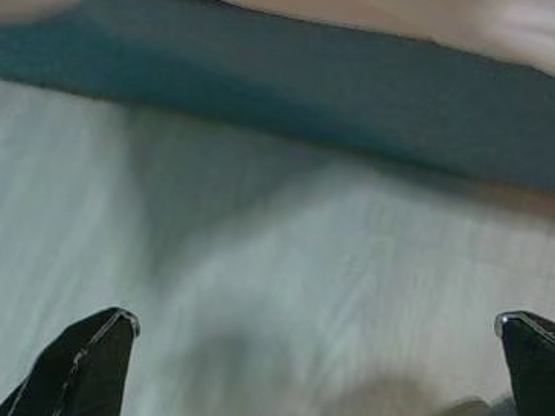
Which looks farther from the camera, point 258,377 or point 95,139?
point 95,139

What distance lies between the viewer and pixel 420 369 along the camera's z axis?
0.480 m

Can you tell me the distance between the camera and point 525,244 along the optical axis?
504mm

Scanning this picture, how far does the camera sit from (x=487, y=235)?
51.4 cm

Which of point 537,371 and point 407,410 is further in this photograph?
point 407,410

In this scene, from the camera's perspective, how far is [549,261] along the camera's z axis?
493 millimetres

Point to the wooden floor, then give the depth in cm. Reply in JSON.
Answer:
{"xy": [170, 387], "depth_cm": 52.8}

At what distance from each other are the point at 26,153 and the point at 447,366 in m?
0.504

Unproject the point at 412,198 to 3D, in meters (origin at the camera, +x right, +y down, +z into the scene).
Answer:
(0.118, -0.008, 0.545)

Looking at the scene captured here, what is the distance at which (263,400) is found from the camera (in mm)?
502

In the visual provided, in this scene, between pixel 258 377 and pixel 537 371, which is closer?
pixel 537 371

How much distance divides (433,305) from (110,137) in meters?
0.385

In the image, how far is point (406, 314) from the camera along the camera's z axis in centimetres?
50.3

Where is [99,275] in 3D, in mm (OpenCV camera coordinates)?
(-173, 65, 601)

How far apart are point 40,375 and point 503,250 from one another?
0.477 metres

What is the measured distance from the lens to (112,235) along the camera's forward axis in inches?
24.30

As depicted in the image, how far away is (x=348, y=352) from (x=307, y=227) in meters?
0.121

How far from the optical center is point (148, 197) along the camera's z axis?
625 mm
